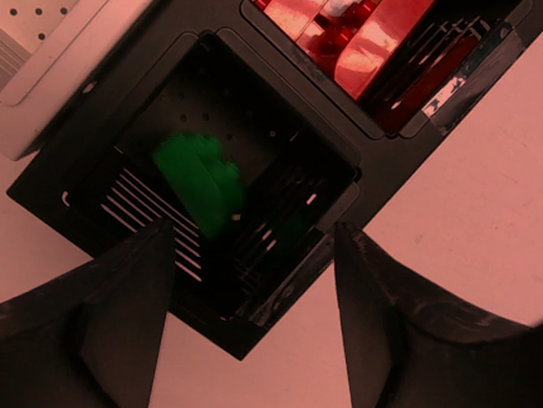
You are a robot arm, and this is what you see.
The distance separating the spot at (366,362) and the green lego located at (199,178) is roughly 15.5cm.
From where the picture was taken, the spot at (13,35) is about 24.4cm away.
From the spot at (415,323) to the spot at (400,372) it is 0.8cm.
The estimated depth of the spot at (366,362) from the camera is 9.9cm.
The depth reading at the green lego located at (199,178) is 23.8cm.
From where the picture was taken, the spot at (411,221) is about 33.5cm away.
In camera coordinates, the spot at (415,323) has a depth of 7.3cm.
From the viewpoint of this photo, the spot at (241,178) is 28.4cm away.
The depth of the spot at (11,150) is 16.1cm.
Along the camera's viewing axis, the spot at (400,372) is 7.4cm out.
